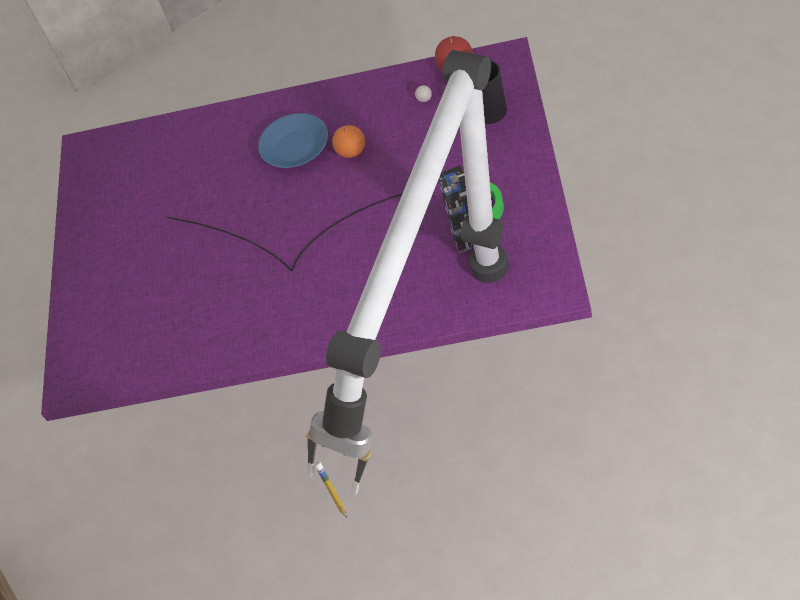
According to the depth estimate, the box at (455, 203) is 2.17 m from the camera.
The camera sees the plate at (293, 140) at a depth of 2.51 m.
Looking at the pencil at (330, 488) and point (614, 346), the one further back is point (614, 346).
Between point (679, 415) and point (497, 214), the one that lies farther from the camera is point (679, 415).
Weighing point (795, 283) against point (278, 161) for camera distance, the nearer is point (278, 161).
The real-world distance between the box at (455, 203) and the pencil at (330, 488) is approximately 0.58 m.
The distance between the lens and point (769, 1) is 3.52 m.
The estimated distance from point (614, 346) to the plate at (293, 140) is 0.97 m.
